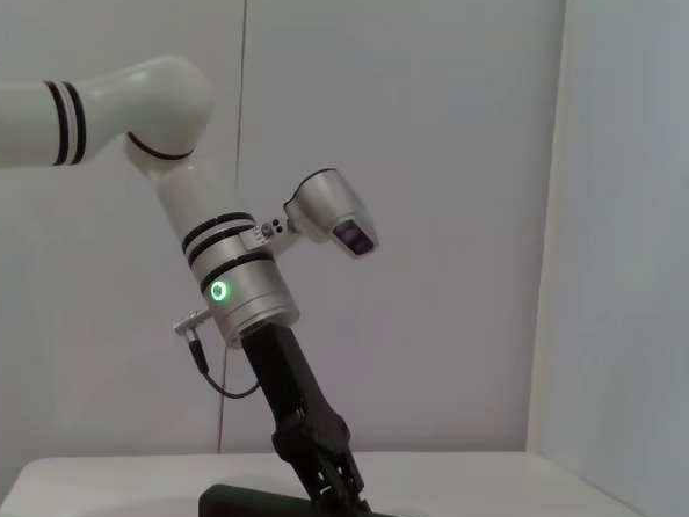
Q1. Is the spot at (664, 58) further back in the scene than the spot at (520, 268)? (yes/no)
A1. no

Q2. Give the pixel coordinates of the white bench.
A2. (106, 487)

